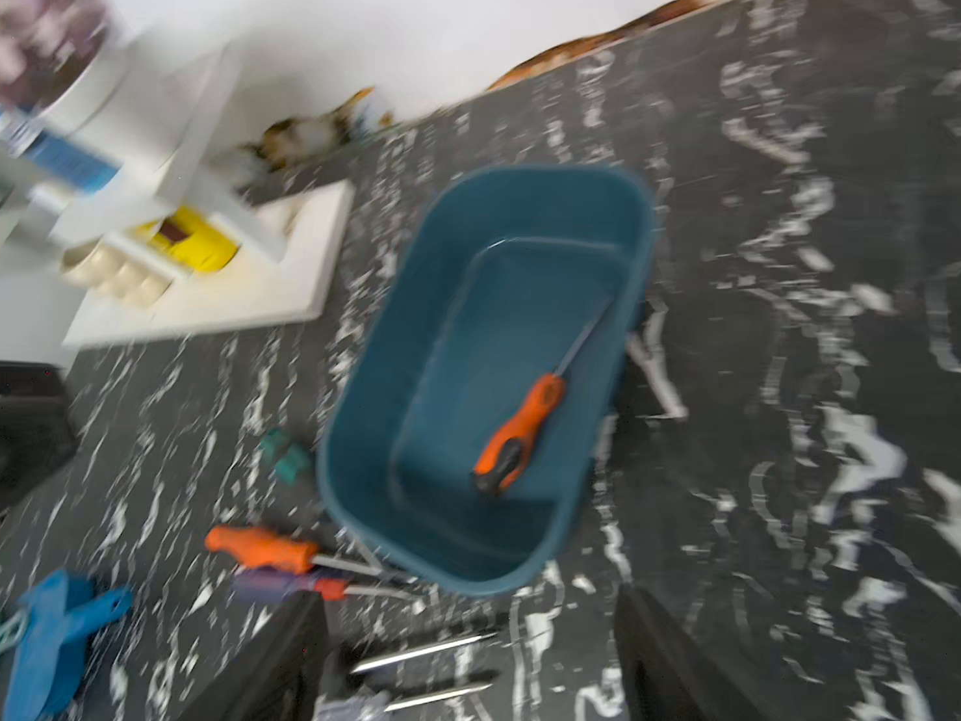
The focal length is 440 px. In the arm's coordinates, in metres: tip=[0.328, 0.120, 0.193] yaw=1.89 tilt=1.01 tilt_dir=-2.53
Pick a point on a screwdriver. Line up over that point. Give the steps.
Screwdriver: at (504, 458)
Going straight down, the gripper lands at: (607, 610)
Gap right in the picture ≈ -0.051 m
Gap up in the picture ≈ 0.079 m
Picture right, in the arm's axes = (cos(yaw), sin(yaw)) = (cos(1.89), sin(1.89)) = (-0.314, 0.949)
Picture up, in the arm's axes = (-sin(yaw), cos(yaw)) = (-0.949, -0.314)
Move = gap right × picture right + gap up × picture up = -0.051 × (-0.314, 0.949) + 0.079 × (-0.949, -0.314) = (-0.059, -0.073) m
Goal = tip + move = (0.328, 0.120) + (-0.059, -0.073) = (0.269, 0.047) m
Distance to move = √((-0.059)² + (-0.073)²) = 0.094 m
Lined up to begin with (within 0.02 m)? 0.094 ≥ 0.02, so no
